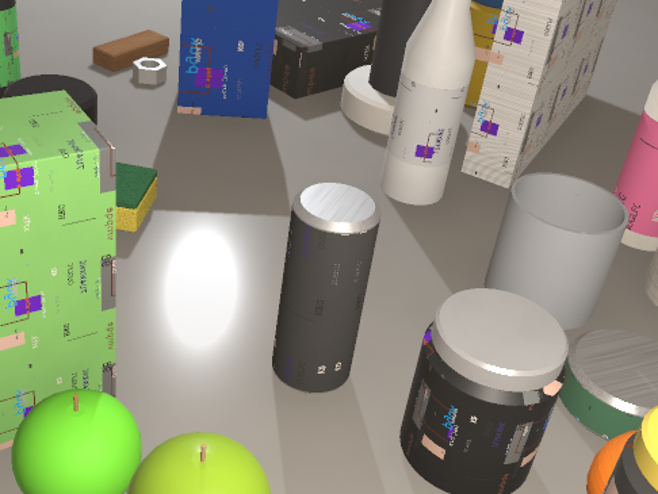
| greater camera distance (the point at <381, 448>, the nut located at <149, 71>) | The nut located at <149, 71> |
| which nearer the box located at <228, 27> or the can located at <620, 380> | The can |
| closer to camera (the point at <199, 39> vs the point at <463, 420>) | The point at <463, 420> |
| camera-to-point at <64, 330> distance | 18.4 inches |
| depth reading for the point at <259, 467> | 17.1 inches |
